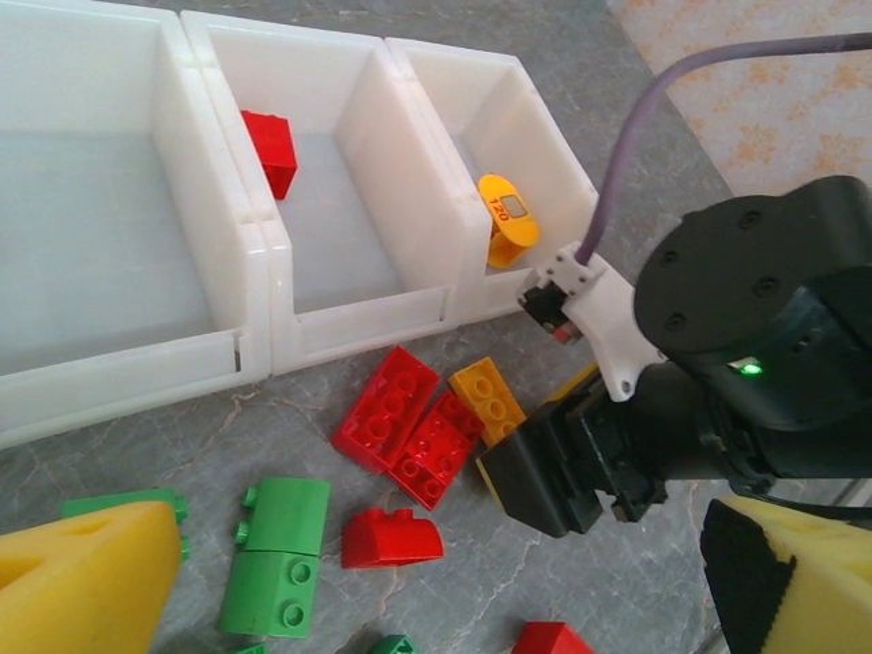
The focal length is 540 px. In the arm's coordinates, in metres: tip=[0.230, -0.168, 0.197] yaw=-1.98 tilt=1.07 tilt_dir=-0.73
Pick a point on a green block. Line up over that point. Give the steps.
Green block: pixel (270, 586)
Spot straight below the gripper: (237, 593)
Error right in the picture ≈ 0.011 m
Error up in the picture ≈ 0.003 m
Picture right, in the arm's axes = (cos(yaw), sin(yaw)) = (cos(-1.98), sin(-1.98)) = (-0.398, -0.917)
Picture up, in the arm's axes = (-sin(yaw), cos(yaw)) = (0.917, -0.398)
Move = error right × picture right + error up × picture up = 0.011 × (-0.398, -0.917) + 0.003 × (0.917, -0.398) = (-0.002, -0.011) m
New position = tip + move = (0.230, -0.168) + (-0.002, -0.011) = (0.228, -0.179) m
Distance to move = √((-0.002)² + (-0.011)²) = 0.011 m
Already lined up (within 0.02 m)? 0.011 < 0.02, so yes
